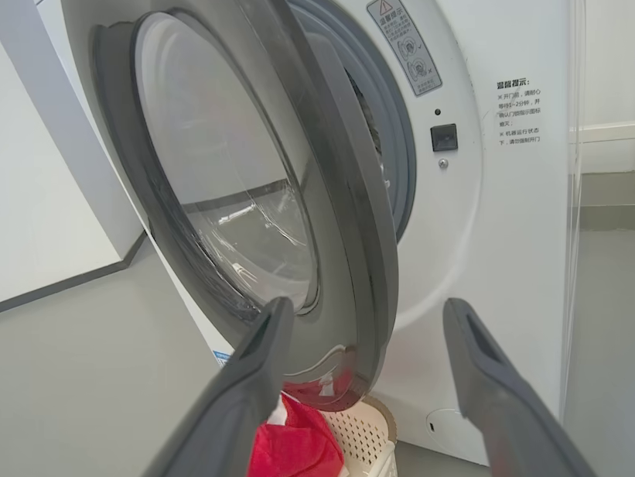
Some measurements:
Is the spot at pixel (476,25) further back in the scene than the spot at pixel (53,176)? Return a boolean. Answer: False
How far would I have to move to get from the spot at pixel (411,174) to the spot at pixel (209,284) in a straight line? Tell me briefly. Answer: 30.2 centimetres or so.
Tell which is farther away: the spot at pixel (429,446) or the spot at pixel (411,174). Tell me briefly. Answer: The more distant is the spot at pixel (429,446).
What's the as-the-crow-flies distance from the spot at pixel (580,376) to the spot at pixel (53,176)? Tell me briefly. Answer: ~164.2 centimetres
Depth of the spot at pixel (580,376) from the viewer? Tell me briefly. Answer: Somewhere near 52.1 centimetres.
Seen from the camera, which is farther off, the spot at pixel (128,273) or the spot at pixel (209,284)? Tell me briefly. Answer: The spot at pixel (128,273) is the farther one.
